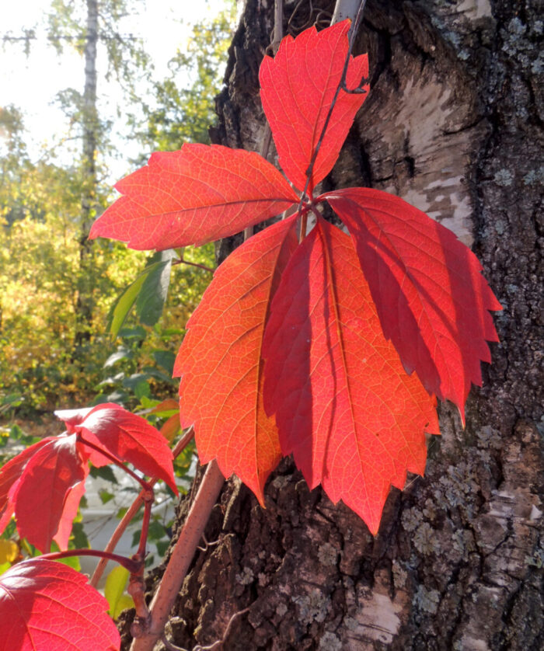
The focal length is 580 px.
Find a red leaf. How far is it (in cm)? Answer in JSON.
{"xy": [340, 380], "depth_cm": 18.9}
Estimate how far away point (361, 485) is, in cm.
18.5
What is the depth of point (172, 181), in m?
0.185
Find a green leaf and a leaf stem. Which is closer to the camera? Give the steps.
Green leaf: at (155, 288), depth ≈ 29.6 cm
Leaf stem: at (134, 511), depth ≈ 25.0 cm
Compare the depths: 25.0 < 29.6
Closer: leaf stem
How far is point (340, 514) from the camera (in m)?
0.225
